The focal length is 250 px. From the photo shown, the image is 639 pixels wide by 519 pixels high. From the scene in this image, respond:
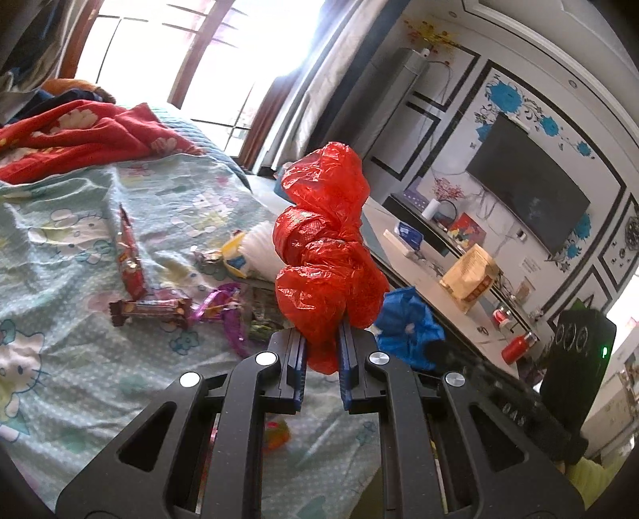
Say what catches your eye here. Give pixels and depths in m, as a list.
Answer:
- red plastic bag [326, 256]: 0.117 m

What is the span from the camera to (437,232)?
1.97 metres

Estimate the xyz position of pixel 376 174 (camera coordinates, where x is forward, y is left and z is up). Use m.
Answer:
(2.520, -0.609, 0.869)

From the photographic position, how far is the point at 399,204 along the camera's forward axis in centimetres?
203.1

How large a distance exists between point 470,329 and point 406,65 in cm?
226.4

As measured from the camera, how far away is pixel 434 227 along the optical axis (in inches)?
79.54

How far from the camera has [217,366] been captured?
0.18 metres

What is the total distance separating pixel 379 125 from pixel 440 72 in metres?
1.04

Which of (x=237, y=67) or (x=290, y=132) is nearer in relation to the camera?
(x=237, y=67)

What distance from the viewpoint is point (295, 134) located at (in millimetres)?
1872

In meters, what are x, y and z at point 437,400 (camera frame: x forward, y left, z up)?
(0.062, -0.038, -0.047)

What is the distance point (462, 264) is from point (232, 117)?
1.89 meters

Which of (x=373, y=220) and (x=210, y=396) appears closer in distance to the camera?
(x=210, y=396)

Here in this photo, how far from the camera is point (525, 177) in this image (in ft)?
5.26

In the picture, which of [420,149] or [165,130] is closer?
[165,130]

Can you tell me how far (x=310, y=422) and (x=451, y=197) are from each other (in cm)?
233.6

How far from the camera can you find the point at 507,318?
3.371 ft

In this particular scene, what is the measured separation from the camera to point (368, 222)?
3.770ft
